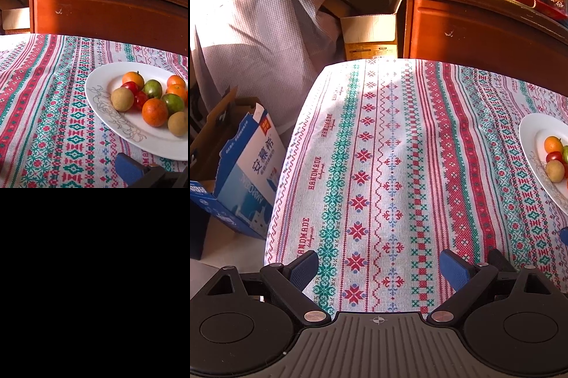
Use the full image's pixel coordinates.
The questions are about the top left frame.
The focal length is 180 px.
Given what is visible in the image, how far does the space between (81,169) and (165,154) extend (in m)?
0.079

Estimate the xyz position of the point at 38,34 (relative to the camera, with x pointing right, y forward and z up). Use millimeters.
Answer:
(-116, 365, 134)

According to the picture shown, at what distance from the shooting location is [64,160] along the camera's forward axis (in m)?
0.145

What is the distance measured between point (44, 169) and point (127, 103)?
11.2 cm

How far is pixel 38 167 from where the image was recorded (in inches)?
5.27

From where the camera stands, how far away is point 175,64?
1.251 feet

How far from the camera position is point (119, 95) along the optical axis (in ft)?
0.648

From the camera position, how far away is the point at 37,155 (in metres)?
0.145

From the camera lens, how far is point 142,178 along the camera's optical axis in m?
0.075

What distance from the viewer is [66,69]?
0.273 metres

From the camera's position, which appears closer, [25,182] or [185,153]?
[25,182]

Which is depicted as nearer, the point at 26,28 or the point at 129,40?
the point at 129,40

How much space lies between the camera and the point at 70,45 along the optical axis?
0.365m

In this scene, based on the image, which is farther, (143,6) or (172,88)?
(143,6)

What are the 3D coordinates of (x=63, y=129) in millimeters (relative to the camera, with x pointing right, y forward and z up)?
(-30, 177, -36)

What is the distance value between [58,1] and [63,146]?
12.71 inches

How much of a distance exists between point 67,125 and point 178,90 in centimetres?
15.4

